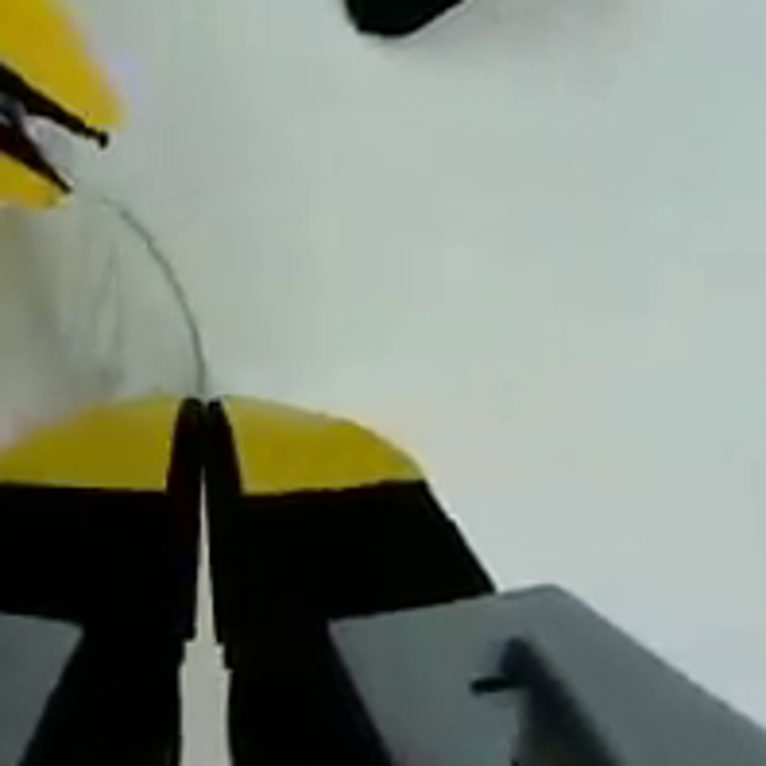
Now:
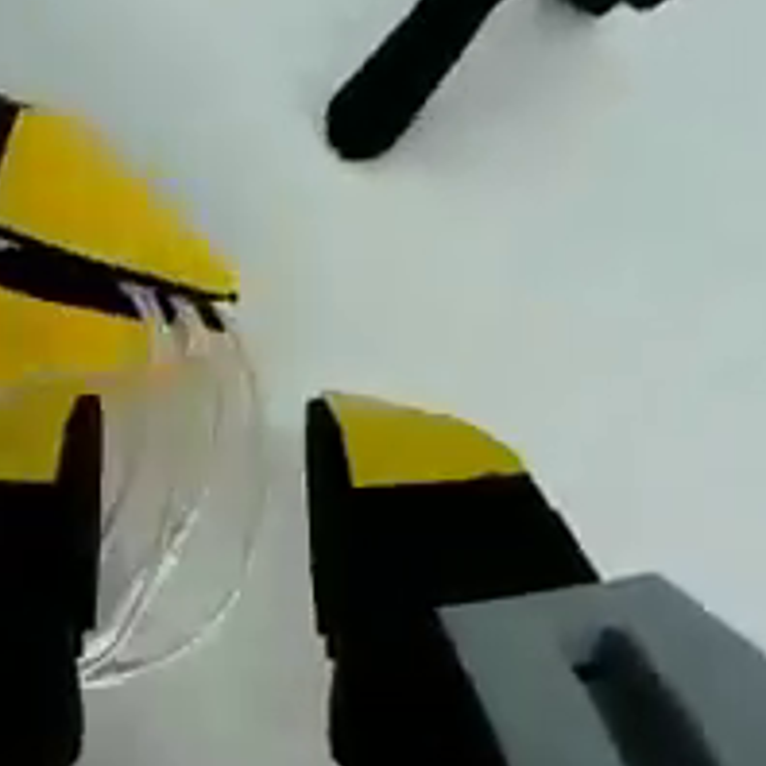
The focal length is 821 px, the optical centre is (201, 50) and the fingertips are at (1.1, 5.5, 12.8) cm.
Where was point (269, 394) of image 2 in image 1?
[168, 263]
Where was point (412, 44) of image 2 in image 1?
out of view
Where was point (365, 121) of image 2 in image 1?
out of view
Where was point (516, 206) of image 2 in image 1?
[525, 142]
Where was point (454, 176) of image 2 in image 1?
[469, 81]
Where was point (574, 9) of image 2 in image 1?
out of view
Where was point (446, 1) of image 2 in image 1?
out of view
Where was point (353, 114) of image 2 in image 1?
out of view
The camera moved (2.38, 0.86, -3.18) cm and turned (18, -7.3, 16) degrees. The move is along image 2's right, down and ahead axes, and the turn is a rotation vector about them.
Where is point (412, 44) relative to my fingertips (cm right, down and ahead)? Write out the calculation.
Match in image 1: out of view, so can't triangulate
Depth by eye ≈ 18.6 cm
Right of the camera = (x - centre x) · depth / focal length = (412 - 201) · 18.6 / 821 = 4.8 cm
Down from the camera = (y - centre y) · depth / focal length = (44 - 50) · 18.6 / 821 = -0.1 cm
From the fingertips = (right, down, depth) - fingertips = (4.8, -0.1, 18.6) - (1.1, 5.5, 12.8) = (3.7, -5.6, 5.8) cm
Between the fingers? no
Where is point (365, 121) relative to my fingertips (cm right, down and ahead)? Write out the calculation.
Match in image 1: out of view, so can't triangulate
Depth by eye ≈ 18.8 cm
Right of the camera = (x - centre x) · depth / focal length = (365 - 201) · 18.8 / 821 = 3.8 cm
Down from the camera = (y - centre y) · depth / focal length = (121 - 50) · 18.8 / 821 = 1.6 cm
From the fingertips = (right, down, depth) - fingertips = (3.8, 1.6, 18.8) - (1.1, 5.5, 12.8) = (2.7, -3.9, 6.0) cm
Between the fingers? no
